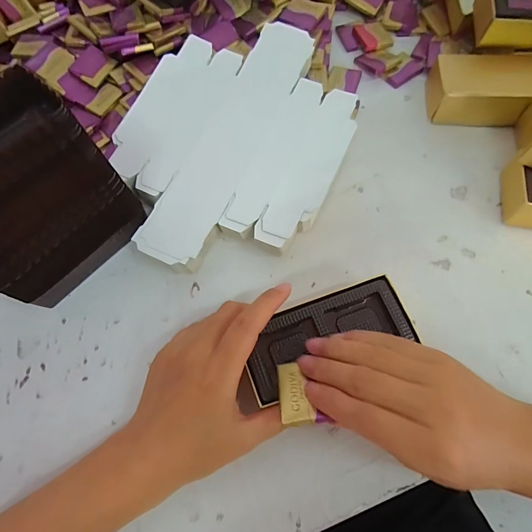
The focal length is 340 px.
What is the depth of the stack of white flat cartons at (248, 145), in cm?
31.1
